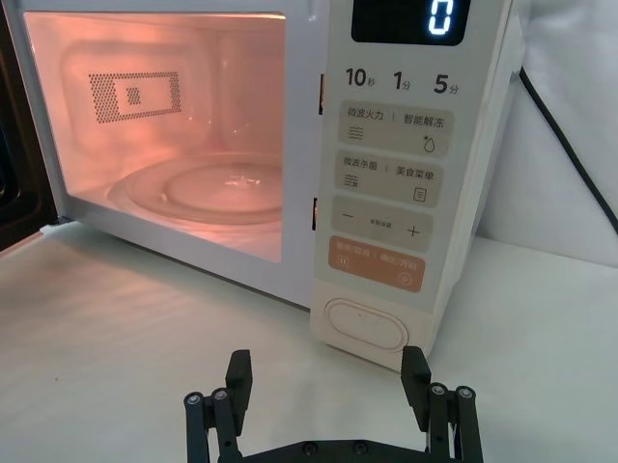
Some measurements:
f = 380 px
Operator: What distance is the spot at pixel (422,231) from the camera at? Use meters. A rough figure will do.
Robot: about 0.21 m
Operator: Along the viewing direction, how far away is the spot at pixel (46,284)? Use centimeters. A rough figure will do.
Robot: about 35 cm
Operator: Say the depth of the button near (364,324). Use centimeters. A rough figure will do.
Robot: about 25 cm
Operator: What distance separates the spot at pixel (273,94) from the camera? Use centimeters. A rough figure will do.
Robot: about 57 cm
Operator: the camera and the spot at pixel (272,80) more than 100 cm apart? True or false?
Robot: false
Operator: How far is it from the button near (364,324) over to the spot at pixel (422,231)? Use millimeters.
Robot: about 78 mm
